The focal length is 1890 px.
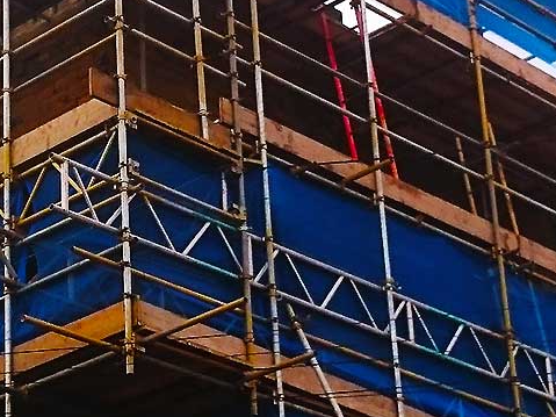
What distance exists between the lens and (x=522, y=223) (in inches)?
844

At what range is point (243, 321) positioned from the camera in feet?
50.5

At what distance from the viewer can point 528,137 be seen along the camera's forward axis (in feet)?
69.8

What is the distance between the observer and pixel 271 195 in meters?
16.3

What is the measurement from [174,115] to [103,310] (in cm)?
221

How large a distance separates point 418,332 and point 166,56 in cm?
350

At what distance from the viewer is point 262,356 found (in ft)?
50.1

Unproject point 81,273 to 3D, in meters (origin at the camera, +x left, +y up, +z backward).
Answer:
(1.57, -0.52, -15.06)

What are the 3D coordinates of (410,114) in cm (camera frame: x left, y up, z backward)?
(-143, 102, -2057)

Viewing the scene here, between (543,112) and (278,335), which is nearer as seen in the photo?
(278,335)

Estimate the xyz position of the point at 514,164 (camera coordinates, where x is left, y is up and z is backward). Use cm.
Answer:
(-247, 46, -1995)

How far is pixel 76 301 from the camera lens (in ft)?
49.0

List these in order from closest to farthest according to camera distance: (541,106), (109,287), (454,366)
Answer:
1. (109,287)
2. (454,366)
3. (541,106)

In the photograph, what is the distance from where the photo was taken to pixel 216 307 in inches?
582

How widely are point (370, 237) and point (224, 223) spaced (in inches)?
74.2

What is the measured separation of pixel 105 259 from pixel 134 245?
20.1 inches

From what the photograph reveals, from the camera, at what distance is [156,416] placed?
1543 centimetres

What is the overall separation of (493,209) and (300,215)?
284 centimetres

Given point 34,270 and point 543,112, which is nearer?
point 34,270

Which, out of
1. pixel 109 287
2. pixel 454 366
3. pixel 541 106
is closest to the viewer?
pixel 109 287

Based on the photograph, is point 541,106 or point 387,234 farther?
point 541,106

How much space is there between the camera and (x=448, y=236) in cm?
1810

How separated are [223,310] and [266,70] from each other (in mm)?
4006
